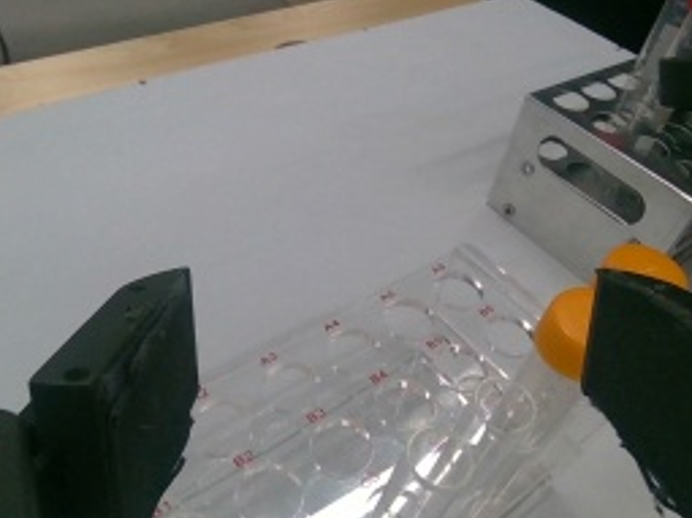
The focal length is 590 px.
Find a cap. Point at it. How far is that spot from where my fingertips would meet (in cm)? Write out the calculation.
Where the fingertips would meet: pixel (383, 308), depth ≈ 11.2 cm
Cap: pixel (565, 324), depth ≈ 13.3 cm
Ahead = object depth - fingertip depth = 13.3 - 11.2 = 2.1 cm
Right of the fingertips ≈ 4.3 cm
Down from the fingertips ≈ 0.4 cm
Distance = sqrt(ahead^2 + right^2 + down^2) = sqrt(2.1^2 + 4.3^2 + 0.4^2) = 4.8 cm
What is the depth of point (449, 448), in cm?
16.7
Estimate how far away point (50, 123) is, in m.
0.37
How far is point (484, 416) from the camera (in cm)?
17.5
